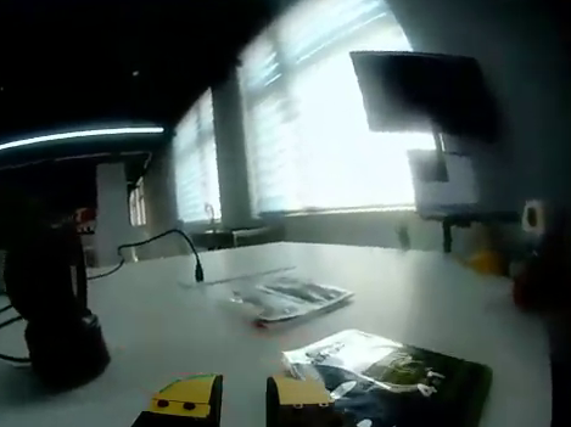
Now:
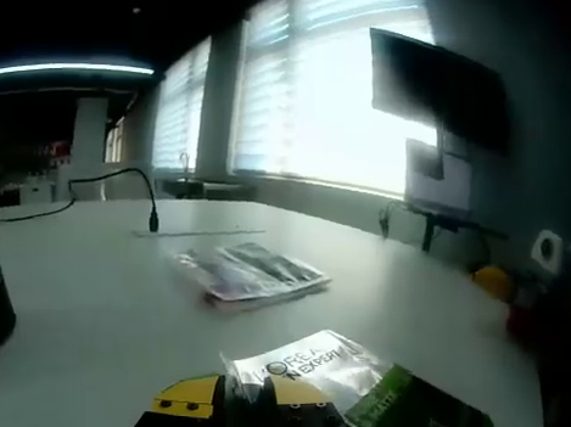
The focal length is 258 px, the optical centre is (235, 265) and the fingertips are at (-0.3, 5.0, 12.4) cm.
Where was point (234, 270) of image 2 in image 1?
[274, 300]
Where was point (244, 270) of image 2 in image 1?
[281, 298]
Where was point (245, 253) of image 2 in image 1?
[280, 286]
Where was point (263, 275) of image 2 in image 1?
[297, 300]
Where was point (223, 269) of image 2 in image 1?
[265, 300]
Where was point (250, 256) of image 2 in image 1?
[284, 287]
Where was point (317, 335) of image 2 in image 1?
[344, 333]
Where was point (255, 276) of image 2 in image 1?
[291, 302]
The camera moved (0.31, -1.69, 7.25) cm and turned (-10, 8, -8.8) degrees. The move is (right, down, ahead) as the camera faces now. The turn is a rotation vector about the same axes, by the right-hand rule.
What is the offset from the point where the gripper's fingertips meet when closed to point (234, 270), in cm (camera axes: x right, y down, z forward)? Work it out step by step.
Match in image 1: (274, 300)
Lens distortion: too large to triangulate
Estimated depth ≈ 32.6 cm
Right of the camera = (x - centre x) × depth / focal length = (234 - 235) × 32.6 / 258 = -0.1 cm
Down from the camera = (y - centre y) × depth / focal length = (270 - 265) × 32.6 / 258 = 0.6 cm
Offset = (right, down, depth) - fingertips = (-0.1, 0.6, 32.6) - (-0.3, 5.0, 12.4) = (0.2, -4.4, 20.2) cm
Would closing now pinch that exact spot? no
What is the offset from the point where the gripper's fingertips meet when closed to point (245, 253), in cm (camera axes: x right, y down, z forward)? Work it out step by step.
Match in image 1: (280, 286)
Lens distortion: small
Corrected for the turn = (280, 286) rotated by (10, -8, 8.8) degrees = (243, 245)
Shift in y = 245 - 253 = -8 px, too small to triangulate
Estimated depth ≈ 38.2 cm
Right of the camera = (x - centre x) × depth / focal length = (245 - 235) × 38.2 / 258 = 1.5 cm
Down from the camera = (y - centre y) × depth / focal length = (253 - 265) × 38.2 / 258 = -1.8 cm
Offset = (right, down, depth) - fingertips = (1.5, -1.8, 38.2) - (-0.3, 5.0, 12.4) = (1.8, -6.8, 25.8) cm
Would closing now pinch that exact spot? no
